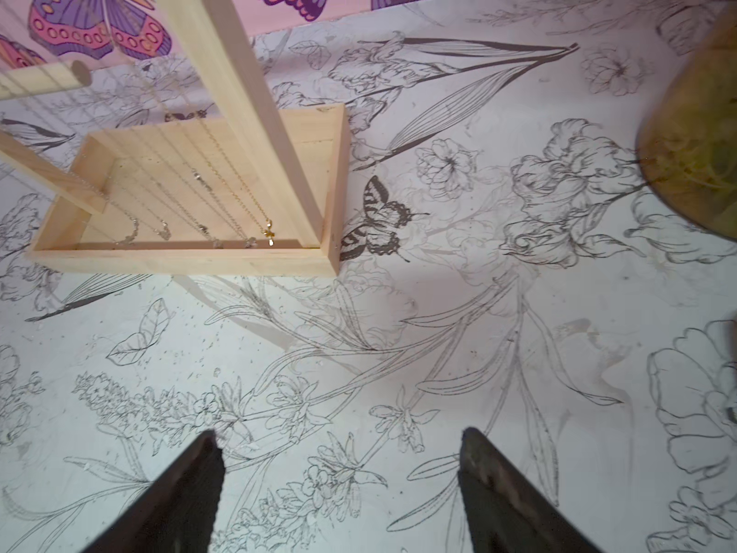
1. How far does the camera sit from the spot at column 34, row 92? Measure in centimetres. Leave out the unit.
18.1
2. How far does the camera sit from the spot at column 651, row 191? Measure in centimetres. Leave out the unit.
26.4
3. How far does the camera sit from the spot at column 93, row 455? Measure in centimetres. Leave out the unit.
22.9
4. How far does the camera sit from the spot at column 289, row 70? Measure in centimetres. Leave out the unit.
37.3
